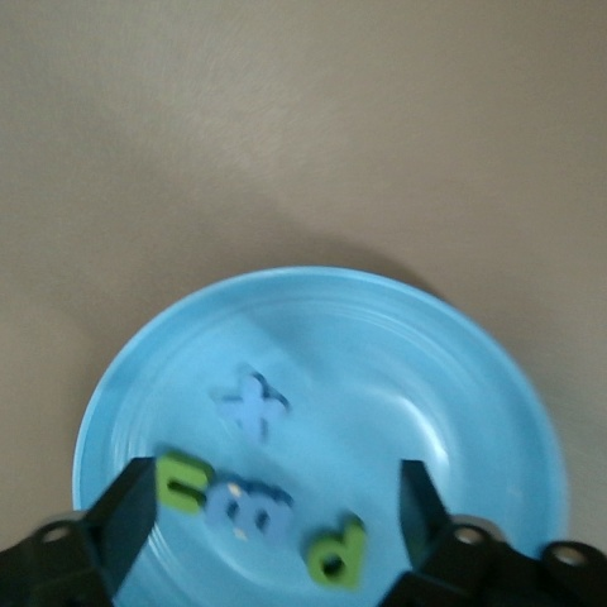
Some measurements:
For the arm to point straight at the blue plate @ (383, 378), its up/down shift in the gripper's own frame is 2.8 centimeters up.
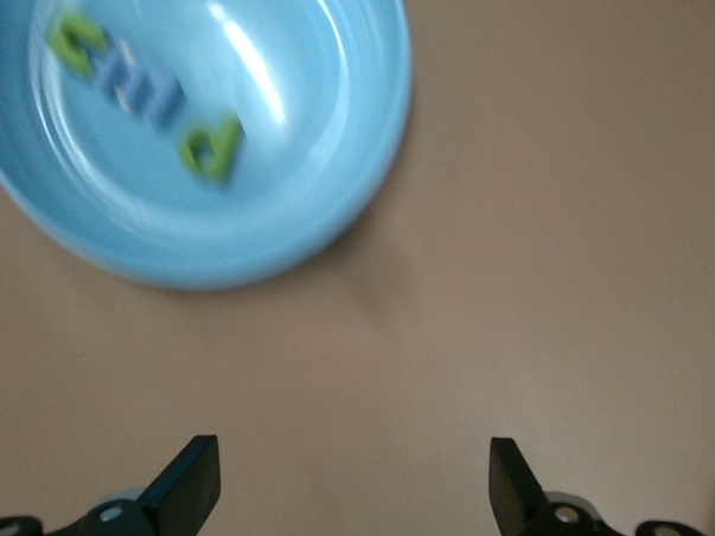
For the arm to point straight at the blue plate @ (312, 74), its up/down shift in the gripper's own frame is 16.2 centimeters up.
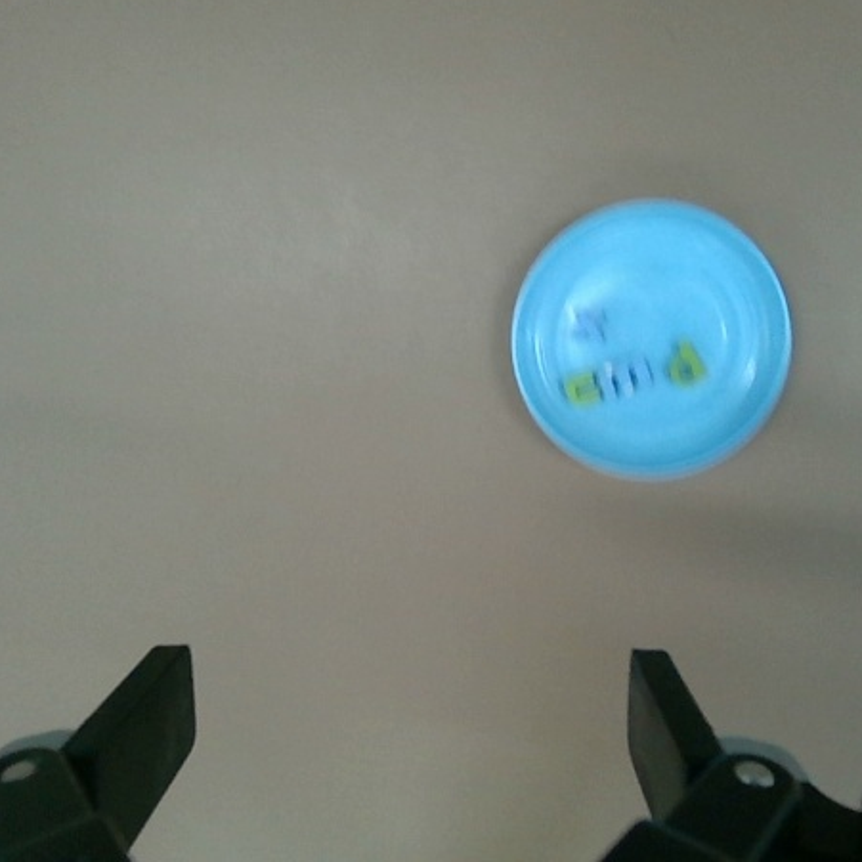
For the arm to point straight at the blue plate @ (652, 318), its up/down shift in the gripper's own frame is 9.8 centimeters up.
